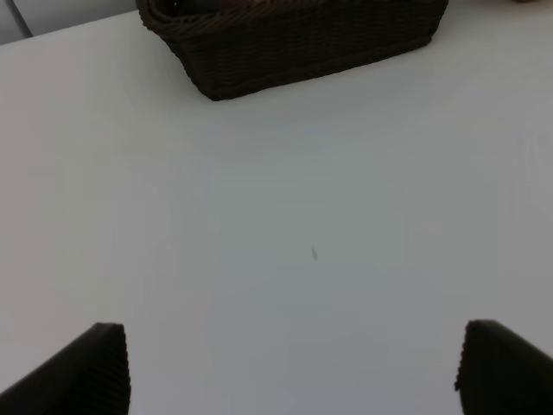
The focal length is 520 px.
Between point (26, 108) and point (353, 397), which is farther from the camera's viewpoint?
point (26, 108)

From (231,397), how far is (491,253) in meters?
0.210

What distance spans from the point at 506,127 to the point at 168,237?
299 millimetres

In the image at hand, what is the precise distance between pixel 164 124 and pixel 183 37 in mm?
99

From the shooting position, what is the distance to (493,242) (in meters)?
0.390

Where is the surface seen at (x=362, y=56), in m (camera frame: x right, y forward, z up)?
(0.082, 0.505, 0.141)

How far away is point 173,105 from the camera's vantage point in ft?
1.677

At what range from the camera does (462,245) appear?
391 mm

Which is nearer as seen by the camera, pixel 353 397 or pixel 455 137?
pixel 353 397

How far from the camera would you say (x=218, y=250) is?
1.343 ft

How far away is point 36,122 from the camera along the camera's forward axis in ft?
1.698

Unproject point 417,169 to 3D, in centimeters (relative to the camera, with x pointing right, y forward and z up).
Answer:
(11.7, 43.7, 3.0)

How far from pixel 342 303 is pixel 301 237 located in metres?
0.063

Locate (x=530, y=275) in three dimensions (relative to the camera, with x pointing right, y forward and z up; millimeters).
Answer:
(178, 372, -49)

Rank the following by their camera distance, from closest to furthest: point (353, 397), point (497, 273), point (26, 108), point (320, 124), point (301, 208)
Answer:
point (353, 397) < point (497, 273) < point (301, 208) < point (320, 124) < point (26, 108)

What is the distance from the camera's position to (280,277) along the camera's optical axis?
0.390 metres

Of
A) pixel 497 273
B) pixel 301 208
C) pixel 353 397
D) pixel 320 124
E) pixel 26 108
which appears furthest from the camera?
pixel 26 108

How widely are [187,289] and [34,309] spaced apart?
11.5 cm

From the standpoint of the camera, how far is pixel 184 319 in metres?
0.378

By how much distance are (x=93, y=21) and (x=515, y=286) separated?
0.540m

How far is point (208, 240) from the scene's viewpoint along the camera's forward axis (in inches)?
16.36

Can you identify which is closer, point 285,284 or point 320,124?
point 285,284

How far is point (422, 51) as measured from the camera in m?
0.519
